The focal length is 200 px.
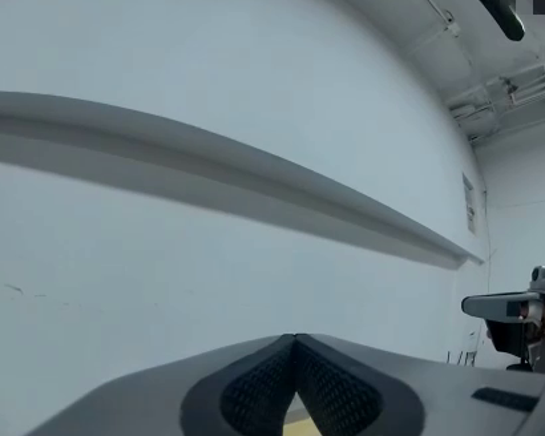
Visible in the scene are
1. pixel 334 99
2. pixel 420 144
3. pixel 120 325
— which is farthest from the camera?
pixel 420 144

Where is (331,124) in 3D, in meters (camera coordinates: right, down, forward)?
(0.204, -0.338, 0.667)

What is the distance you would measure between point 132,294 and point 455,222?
1760mm

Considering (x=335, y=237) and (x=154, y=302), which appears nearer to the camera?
(x=154, y=302)

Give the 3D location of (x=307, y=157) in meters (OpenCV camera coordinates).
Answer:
(0.104, -0.184, 0.591)

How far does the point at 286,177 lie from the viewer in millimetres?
669

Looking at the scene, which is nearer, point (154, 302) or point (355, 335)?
point (154, 302)

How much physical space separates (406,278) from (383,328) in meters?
0.326

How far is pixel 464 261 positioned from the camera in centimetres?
135.0

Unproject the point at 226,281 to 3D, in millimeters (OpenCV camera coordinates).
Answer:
(-144, 192, 594)

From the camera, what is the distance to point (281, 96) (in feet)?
1.953

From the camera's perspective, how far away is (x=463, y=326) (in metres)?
1.242

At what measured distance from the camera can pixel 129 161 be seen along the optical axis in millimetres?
539

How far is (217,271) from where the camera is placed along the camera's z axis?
0.588 metres

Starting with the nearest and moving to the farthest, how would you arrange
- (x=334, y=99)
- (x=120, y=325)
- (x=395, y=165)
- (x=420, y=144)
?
(x=120, y=325) < (x=334, y=99) < (x=395, y=165) < (x=420, y=144)

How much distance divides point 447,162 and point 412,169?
673 mm

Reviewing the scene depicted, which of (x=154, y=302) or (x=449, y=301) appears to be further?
(x=449, y=301)

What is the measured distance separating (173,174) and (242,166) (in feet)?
0.705

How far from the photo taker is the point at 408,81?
44.29 inches

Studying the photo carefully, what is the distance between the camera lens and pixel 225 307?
1.891 feet

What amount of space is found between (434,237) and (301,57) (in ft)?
3.870

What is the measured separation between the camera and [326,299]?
0.721 m

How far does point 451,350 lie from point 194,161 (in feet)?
7.711
